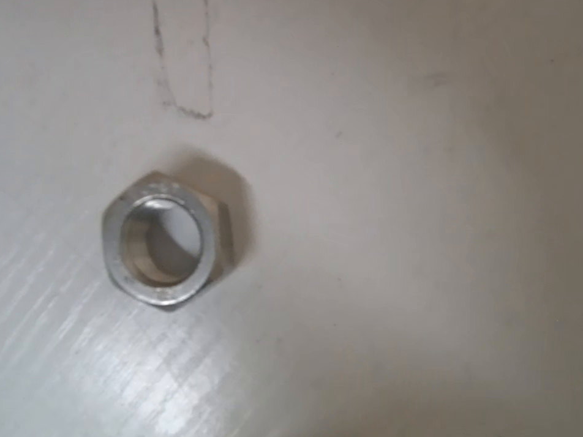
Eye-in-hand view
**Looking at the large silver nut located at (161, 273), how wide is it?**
It's about 2.5 cm across.

